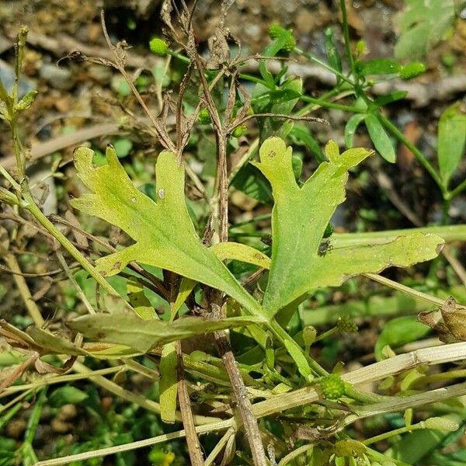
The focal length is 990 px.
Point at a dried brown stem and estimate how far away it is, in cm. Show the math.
Position in the image: (134, 91)
Edge pixels: (100, 13), (170, 150)
Apparent size = √((170 − 100)² + (150 − 13)²) = 154 px
Real size ≈ 3.6 cm
Distance = focal length × real size ÷ apparent size = 990 × 3.6 ÷ 154 = 23.1 cm
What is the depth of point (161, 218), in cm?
22.4
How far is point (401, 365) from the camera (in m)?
0.225
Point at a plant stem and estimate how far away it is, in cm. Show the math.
Position in the image: (67, 245)
Edge pixels: (24, 193), (128, 307)
Apparent size = √((128 − 24)² + (307 − 193)²) = 154 px
Real size ≈ 3.4 cm
Distance = focal length × real size ÷ apparent size = 990 × 3.4 ÷ 154 = 21.9 cm
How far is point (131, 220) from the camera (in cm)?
22.4
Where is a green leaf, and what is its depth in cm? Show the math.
Position in the image: (152, 223)
Edge pixels: (74, 154), (259, 314)
Apparent size = √((259 − 74)² + (314 − 154)²) = 245 px
Real size ≈ 5.5 cm
Distance = focal length × real size ÷ apparent size = 990 × 5.5 ÷ 245 = 22.2 cm
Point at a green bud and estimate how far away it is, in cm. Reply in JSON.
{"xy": [442, 424], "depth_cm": 23.3}
